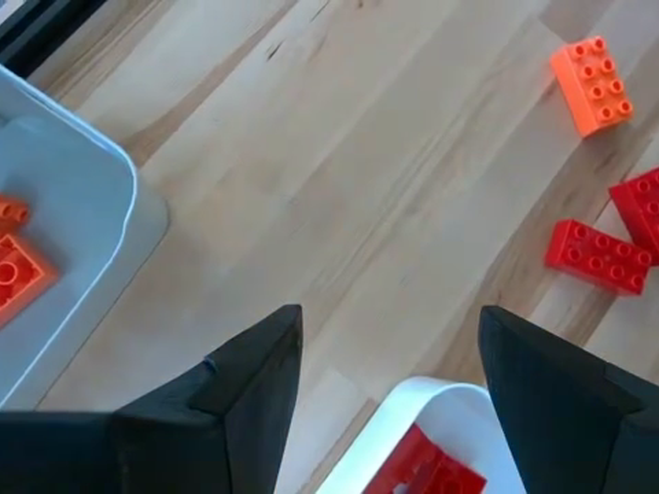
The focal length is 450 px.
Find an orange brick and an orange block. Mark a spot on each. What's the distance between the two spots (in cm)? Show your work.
Orange brick: at (11, 275), depth ≈ 25.6 cm
Orange block: at (584, 66), depth ≈ 31.2 cm
Difference across the image ≈ 38.9 cm
Depth difference = 31.2 - 25.6 = 5.6 cm
Distance = sqrt(difference across the image^2 + depth difference^2) = sqrt(38.9^2 + 5.6^2) = 39.3 cm
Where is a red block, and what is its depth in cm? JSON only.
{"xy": [645, 198], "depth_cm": 30.9}
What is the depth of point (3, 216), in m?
0.255
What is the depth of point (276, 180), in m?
0.301
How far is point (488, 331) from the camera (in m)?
0.103
